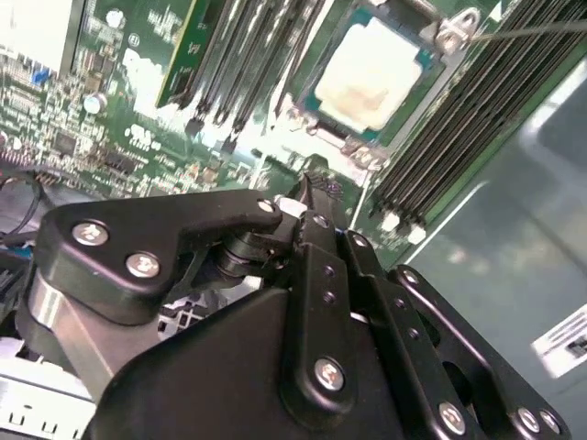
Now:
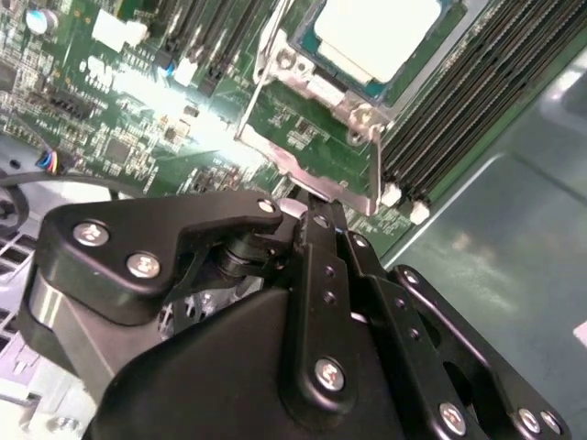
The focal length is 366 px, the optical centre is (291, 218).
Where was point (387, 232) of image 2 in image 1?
[391, 248]
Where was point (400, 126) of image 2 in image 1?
[395, 162]
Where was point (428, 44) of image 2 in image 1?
[415, 94]
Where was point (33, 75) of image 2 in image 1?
[89, 142]
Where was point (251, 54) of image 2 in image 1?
[263, 114]
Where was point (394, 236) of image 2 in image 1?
[397, 253]
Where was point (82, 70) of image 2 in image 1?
[126, 135]
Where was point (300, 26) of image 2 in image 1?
[303, 89]
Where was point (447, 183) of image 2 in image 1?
[441, 206]
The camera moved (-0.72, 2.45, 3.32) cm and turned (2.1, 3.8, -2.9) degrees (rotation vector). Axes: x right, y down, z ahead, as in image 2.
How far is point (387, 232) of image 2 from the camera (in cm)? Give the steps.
In image 1: (391, 248)
Lens distortion: small
Without the rotation = (391, 248) rotated by (-2.1, -3.8, 2.9) degrees = (364, 265)
Shift in y = 265 − 232 = 33 px
Pixels from centre = 265 − 218 = 47 px
Depth = (focal length × move down − pixels from centre × move ahead) / shift = (366 × 2.45 − 47 × 3.32) / 33 = (896.7 − 156.04) / 33 = 740.66 / 33 = 22.4 cm
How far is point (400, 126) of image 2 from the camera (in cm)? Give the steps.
In image 1: (395, 162)
Lens distortion: small
Without the rotation = (395, 162) rotated by (-2.1, -3.8, 2.9) degrees = (371, 181)
Shift in y = 181 − 126 = 55 px
Pixels from centre = 181 − 218 = -37 px
Depth = (focal length × move down − pixels from centre × move ahead) / shift = (366 × 2.45 − (-37) × 3.32) / 55 = (896.7 − (-122.84)) / 55 = 1019.54 / 55 = 18.5 cm
